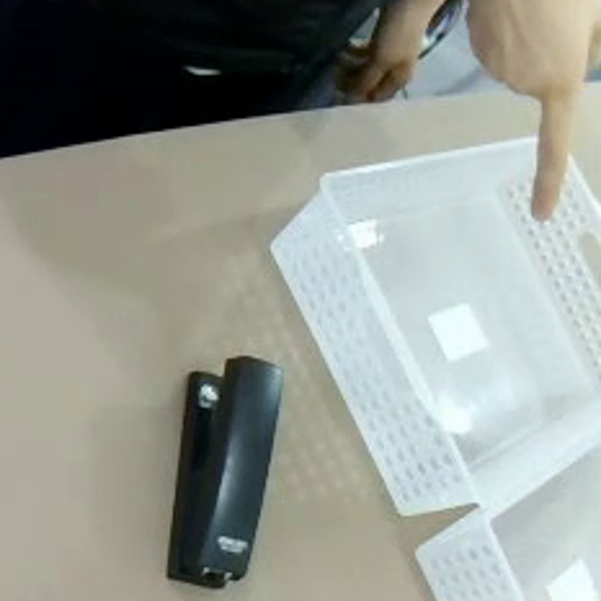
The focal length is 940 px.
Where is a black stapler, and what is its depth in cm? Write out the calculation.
Position in the image: (230, 413)
Edges: (209, 587), (238, 357)
Size in the image = √((238 − 209)² + (587 − 357)²) = 232 px
Real size ≈ 11.8 cm
Depth = focal length × real size / size in the image = 940 × 11.8 / 232 = 47.8 cm
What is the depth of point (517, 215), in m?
0.73
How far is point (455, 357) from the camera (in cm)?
64.4
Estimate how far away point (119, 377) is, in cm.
49.9
